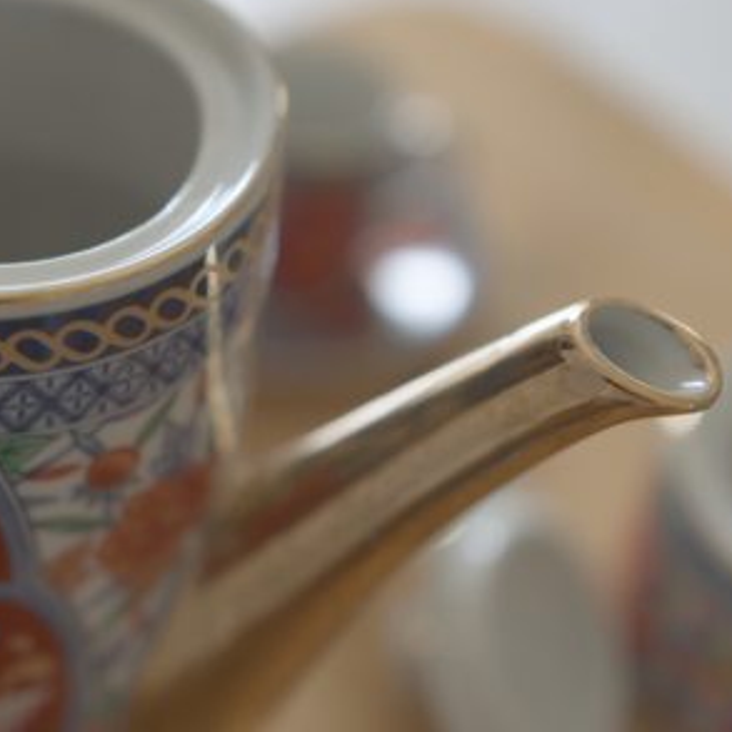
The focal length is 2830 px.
[request] Can u tell how long the spout opening is
[reply] It comes to about 2.0 cm.
[request] How far is the spout opening from me, looking through this camera?
[reply] Approximately 35.6 cm.
